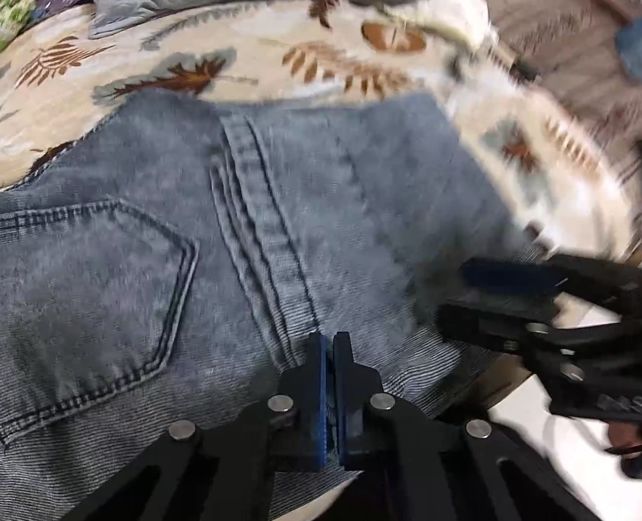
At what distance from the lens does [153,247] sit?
13.1 cm

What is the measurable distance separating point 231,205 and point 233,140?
39mm

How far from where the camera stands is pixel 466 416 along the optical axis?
0.17 metres

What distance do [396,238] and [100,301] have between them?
0.15 meters

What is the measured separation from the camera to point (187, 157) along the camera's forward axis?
16.1cm

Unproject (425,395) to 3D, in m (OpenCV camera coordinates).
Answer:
(0.050, 0.065, 0.133)

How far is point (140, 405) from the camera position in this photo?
9.6 centimetres

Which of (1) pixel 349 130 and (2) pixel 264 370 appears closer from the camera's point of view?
(2) pixel 264 370

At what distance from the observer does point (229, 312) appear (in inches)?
4.96

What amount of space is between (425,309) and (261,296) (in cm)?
8.2

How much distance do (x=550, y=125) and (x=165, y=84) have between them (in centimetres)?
51.0

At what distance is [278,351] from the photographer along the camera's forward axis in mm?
122

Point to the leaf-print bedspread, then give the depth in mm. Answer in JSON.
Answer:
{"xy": [273, 49], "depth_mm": 281}

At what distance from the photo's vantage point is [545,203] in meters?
0.25

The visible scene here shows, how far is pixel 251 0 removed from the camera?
13.56 inches

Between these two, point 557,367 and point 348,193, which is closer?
point 557,367

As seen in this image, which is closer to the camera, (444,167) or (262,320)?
(262,320)

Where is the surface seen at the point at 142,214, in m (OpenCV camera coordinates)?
(-0.091, -0.023, 0.139)
